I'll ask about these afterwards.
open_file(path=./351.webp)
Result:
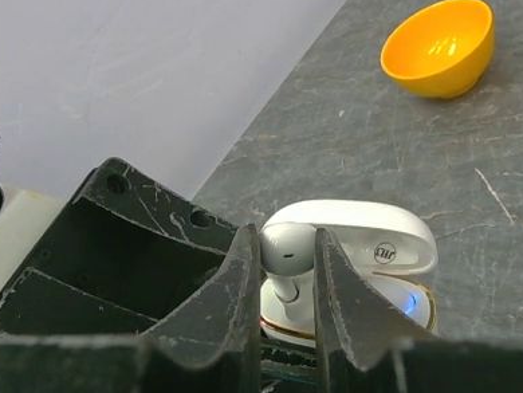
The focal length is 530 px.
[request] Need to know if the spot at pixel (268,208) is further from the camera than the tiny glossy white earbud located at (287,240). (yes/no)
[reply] Yes
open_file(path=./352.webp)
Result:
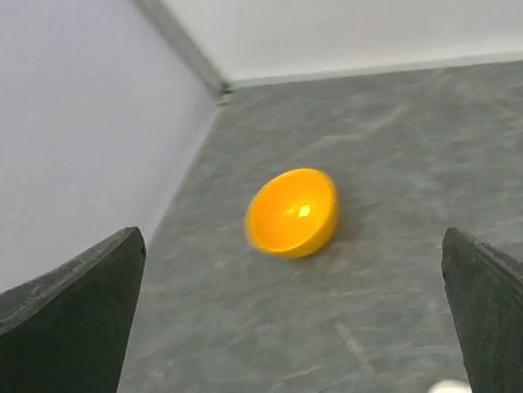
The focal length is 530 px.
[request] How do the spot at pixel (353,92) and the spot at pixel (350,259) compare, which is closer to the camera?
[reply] The spot at pixel (350,259)
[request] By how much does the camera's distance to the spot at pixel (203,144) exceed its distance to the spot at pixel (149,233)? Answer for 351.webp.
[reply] 58 cm
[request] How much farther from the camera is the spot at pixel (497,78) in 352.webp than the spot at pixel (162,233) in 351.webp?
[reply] 44 cm
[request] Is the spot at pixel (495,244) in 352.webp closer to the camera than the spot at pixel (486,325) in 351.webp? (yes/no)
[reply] No
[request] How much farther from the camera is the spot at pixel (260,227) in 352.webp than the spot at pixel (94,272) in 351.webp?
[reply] 44 cm
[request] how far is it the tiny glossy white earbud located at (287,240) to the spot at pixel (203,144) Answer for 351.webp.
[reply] 62 cm
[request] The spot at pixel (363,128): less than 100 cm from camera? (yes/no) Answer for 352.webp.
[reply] Yes
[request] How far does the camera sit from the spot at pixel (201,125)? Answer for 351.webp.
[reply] 76 cm
